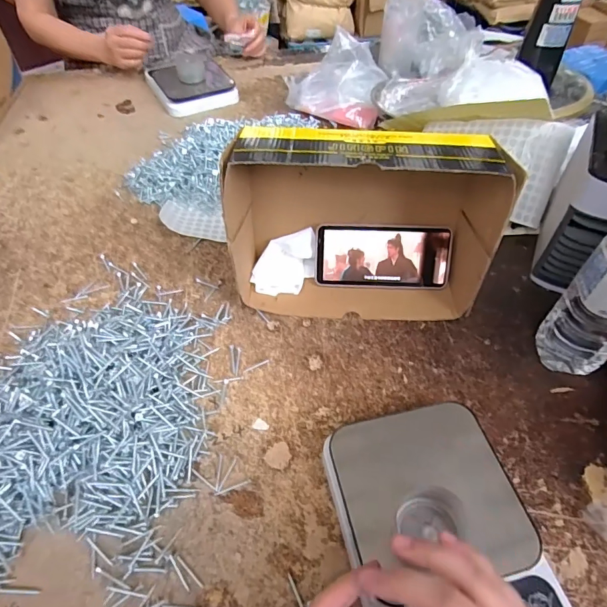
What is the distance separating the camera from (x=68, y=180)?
27.38 inches

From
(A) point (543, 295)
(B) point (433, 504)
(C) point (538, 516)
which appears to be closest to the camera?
(B) point (433, 504)

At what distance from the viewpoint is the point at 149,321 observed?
1.590ft

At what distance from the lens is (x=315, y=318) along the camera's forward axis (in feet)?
1.67

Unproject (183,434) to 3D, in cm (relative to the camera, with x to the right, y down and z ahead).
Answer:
(-11.6, 12.6, 40.5)

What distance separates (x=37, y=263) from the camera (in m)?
0.57

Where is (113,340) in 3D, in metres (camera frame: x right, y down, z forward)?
(-0.199, 0.039, 0.440)

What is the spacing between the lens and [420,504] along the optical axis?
0.34 m

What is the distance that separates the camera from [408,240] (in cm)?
51.6

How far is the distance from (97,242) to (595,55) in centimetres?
244.0

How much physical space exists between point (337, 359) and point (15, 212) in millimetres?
541

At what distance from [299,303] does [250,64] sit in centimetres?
73.8

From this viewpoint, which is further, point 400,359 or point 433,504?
point 400,359

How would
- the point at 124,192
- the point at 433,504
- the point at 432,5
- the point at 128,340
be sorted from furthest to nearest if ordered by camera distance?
the point at 432,5, the point at 124,192, the point at 128,340, the point at 433,504

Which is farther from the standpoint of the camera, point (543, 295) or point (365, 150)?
point (543, 295)

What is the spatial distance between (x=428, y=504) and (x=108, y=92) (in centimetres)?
97.9

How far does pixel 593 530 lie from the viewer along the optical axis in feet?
1.19

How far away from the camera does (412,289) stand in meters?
0.53

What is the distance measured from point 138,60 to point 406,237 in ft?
2.48

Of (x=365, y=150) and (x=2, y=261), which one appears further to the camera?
(x=2, y=261)

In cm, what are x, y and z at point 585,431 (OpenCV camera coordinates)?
(28.2, 12.8, 42.0)

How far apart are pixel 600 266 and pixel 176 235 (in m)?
0.50

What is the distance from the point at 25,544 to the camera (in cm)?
34.8
